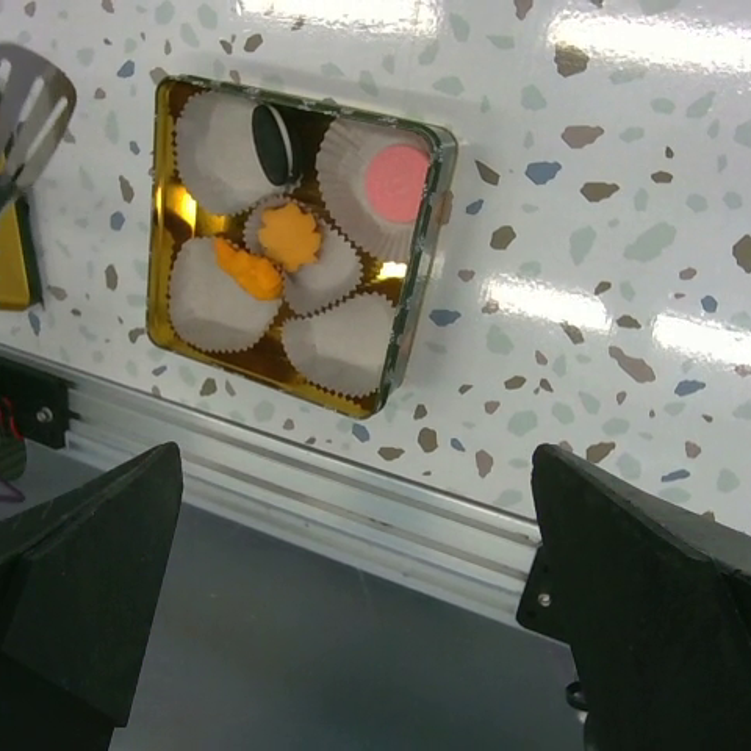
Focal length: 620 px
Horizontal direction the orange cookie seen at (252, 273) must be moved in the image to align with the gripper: right.
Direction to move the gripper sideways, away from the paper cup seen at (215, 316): right.
